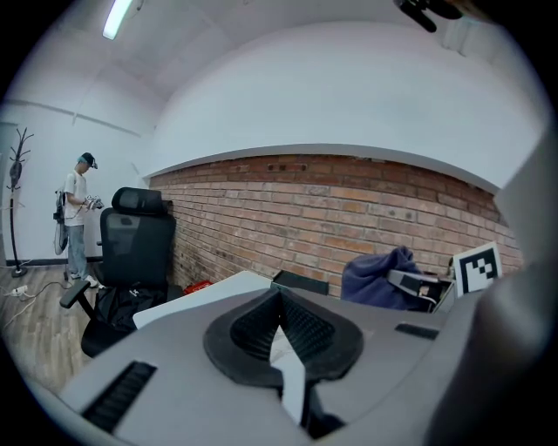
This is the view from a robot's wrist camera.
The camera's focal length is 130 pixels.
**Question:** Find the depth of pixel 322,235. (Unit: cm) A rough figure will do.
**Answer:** 61

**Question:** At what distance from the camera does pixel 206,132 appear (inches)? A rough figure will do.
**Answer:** 31

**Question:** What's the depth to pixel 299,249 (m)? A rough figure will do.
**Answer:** 0.65

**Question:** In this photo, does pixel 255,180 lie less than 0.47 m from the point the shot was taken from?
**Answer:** No.

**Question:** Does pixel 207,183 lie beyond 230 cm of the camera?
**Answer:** No.

